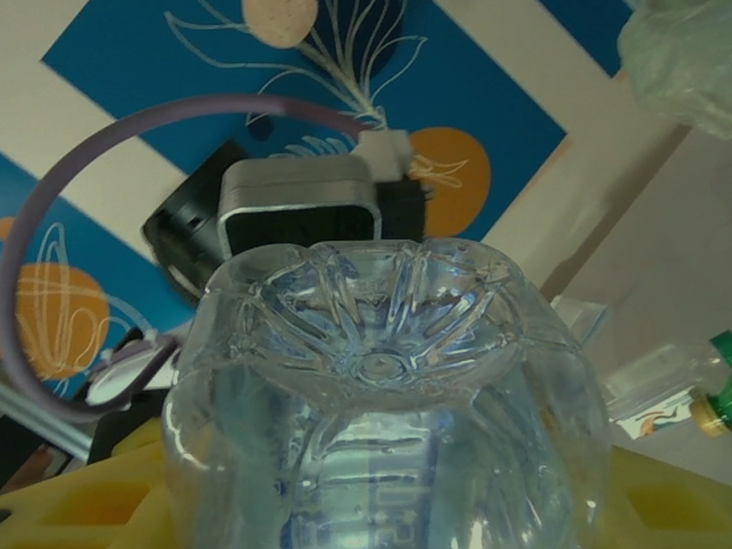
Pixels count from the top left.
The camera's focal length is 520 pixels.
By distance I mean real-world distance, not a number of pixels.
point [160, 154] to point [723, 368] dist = 69.1 cm
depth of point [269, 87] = 71.2 cm
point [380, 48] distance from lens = 72.4 cm
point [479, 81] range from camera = 75.4 cm
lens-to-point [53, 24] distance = 67.1 cm
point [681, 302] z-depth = 56.1 cm
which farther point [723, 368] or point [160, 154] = point [160, 154]
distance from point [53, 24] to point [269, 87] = 28.2 cm
